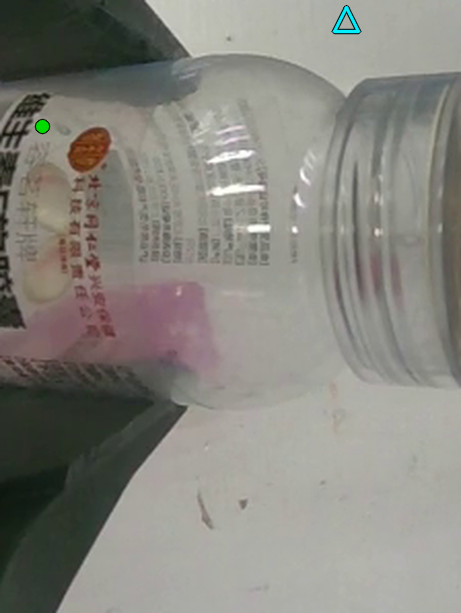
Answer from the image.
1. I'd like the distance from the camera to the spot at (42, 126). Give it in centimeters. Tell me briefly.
Close to 10.3 cm.
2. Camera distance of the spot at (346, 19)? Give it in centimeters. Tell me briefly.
33.3 cm, roughly.
